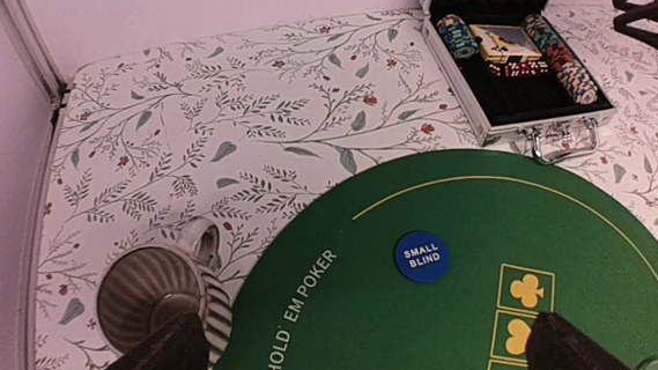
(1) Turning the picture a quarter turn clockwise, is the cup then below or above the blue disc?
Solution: Above.
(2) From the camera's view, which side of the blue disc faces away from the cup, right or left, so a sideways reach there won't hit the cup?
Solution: Right.
